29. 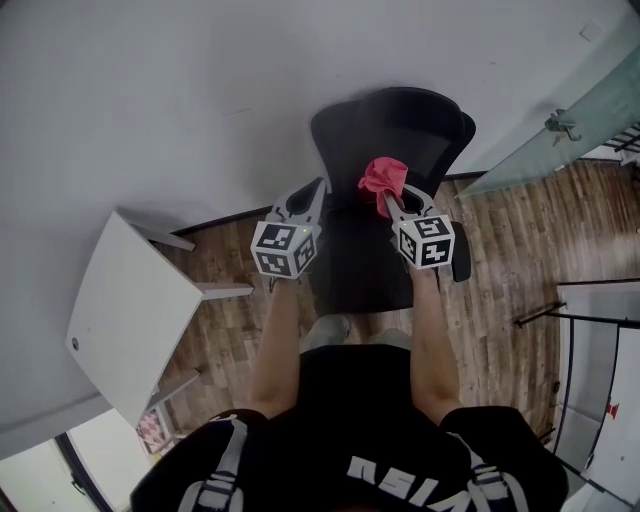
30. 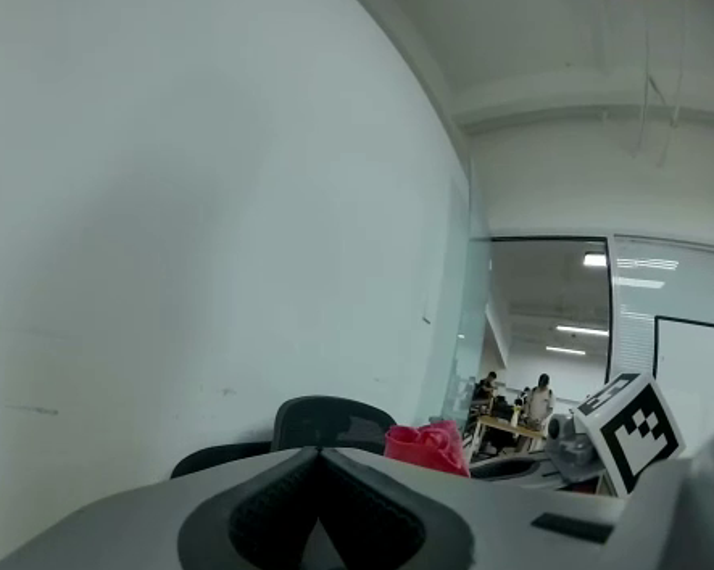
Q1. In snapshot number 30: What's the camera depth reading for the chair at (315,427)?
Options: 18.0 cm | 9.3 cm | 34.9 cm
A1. 34.9 cm

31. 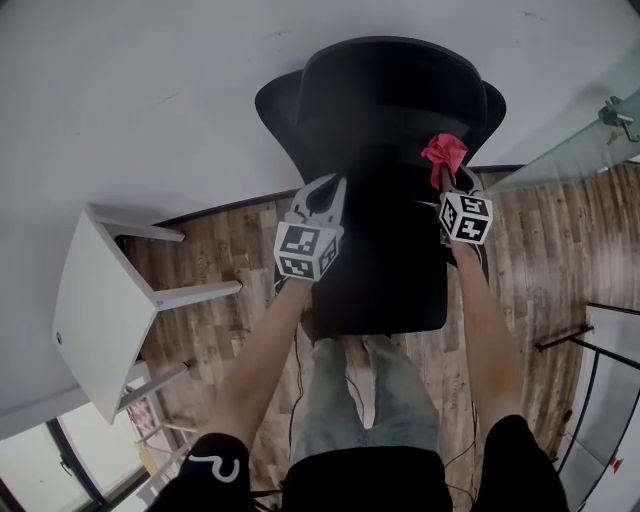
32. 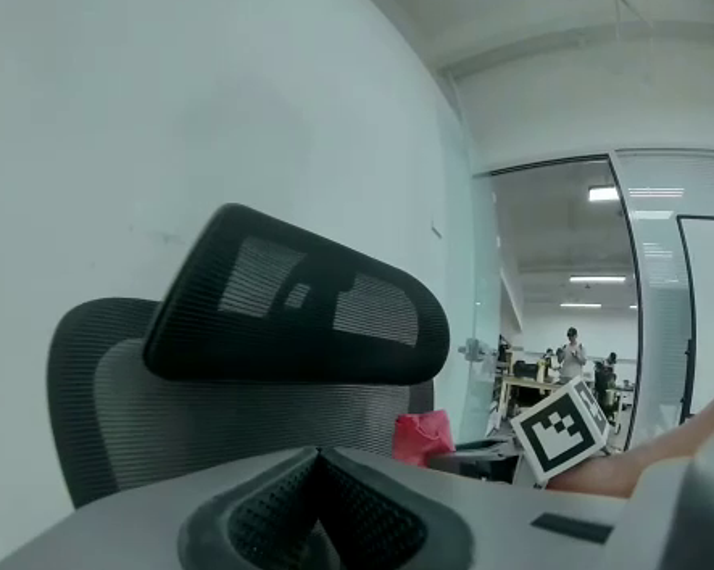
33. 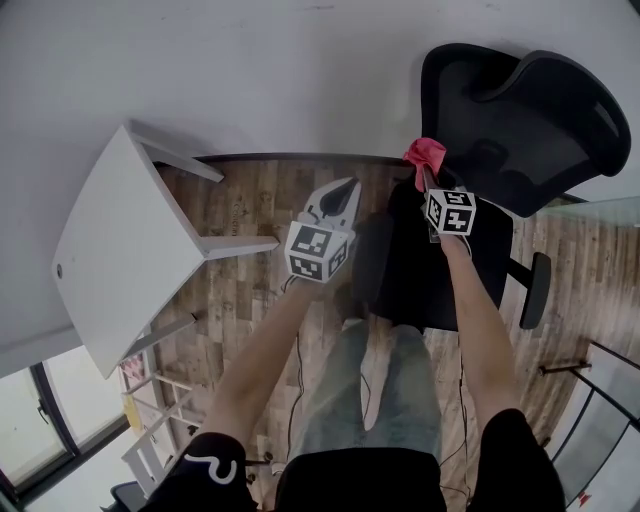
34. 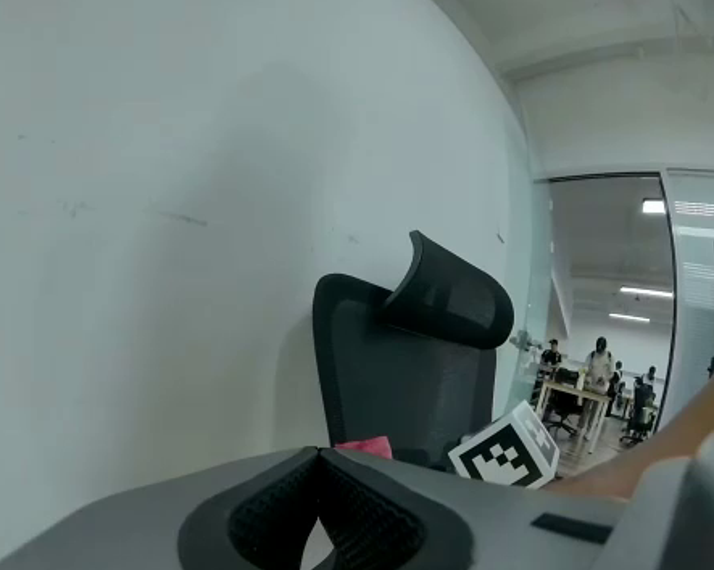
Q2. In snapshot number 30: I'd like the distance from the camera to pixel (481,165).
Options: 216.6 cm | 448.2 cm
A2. 216.6 cm

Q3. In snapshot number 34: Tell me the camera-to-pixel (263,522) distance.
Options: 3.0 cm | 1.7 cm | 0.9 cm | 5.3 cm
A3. 5.3 cm

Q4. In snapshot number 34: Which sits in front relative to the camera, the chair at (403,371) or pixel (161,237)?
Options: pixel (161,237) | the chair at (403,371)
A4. pixel (161,237)

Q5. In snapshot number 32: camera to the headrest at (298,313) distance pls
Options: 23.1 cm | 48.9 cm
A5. 23.1 cm

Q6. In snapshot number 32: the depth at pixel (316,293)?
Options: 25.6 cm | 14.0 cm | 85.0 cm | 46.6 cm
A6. 25.6 cm

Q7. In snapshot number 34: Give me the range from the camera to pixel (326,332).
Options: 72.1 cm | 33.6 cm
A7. 33.6 cm

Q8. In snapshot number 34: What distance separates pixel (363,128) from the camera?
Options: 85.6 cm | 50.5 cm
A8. 50.5 cm

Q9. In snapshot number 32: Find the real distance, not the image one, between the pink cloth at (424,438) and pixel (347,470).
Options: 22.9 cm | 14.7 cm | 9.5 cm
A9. 22.9 cm

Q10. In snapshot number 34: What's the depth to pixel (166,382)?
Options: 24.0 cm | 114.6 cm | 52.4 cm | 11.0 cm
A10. 24.0 cm

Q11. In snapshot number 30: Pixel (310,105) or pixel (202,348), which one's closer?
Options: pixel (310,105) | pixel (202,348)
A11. pixel (202,348)

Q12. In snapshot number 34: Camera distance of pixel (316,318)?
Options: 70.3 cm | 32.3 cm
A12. 32.3 cm

